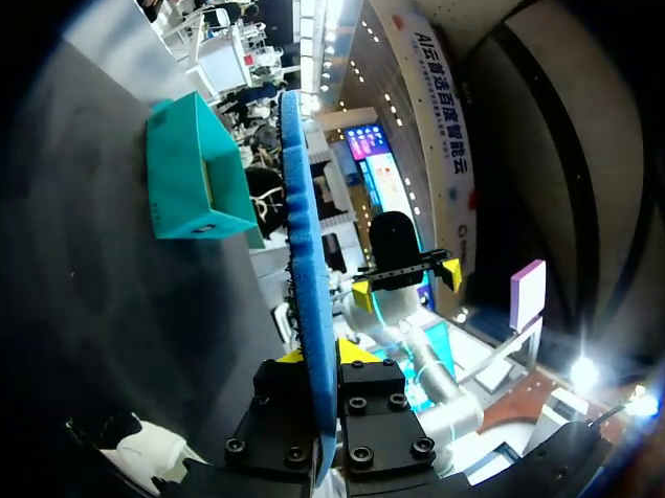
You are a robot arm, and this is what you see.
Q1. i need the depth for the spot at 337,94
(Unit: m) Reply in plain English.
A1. 6.18 m from the camera.

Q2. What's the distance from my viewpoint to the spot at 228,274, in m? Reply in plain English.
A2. Around 0.67 m.

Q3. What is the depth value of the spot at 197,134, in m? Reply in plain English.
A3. Looks like 0.32 m.

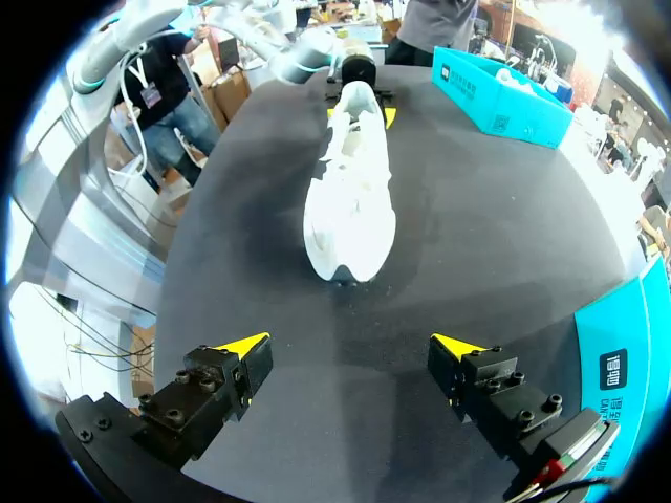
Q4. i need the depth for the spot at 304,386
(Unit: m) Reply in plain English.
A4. 0.20 m from the camera.

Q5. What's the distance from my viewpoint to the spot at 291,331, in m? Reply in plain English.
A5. Around 0.23 m.

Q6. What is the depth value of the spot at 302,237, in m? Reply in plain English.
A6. Looks like 0.28 m.

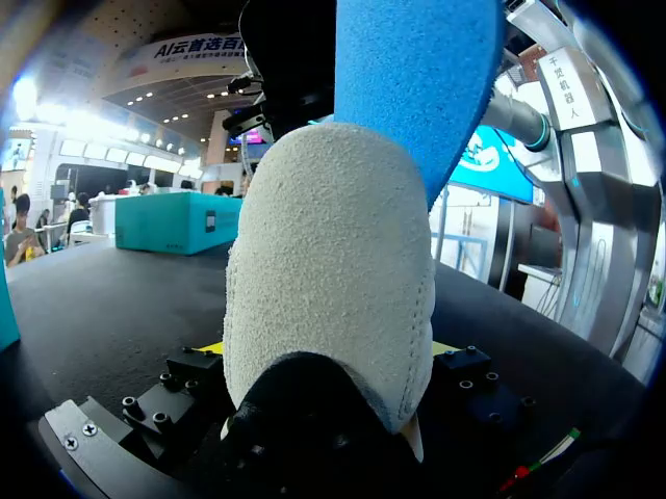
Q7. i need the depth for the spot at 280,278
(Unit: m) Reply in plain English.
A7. 0.06 m from the camera.

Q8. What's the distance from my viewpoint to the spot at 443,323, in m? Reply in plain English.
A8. Around 0.22 m.

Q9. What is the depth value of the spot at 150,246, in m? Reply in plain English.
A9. Looks like 0.40 m.

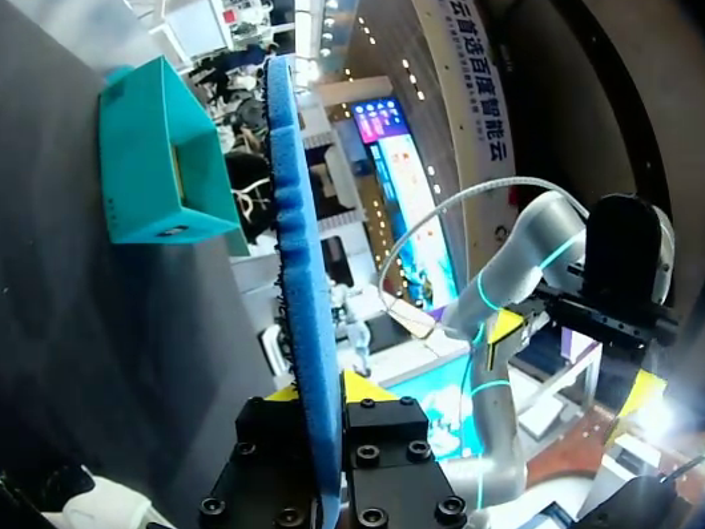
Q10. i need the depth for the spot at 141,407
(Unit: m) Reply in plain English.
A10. 0.27 m from the camera.

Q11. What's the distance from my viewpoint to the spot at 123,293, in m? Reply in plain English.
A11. Around 0.32 m.

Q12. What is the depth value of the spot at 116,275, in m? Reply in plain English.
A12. Looks like 0.31 m.

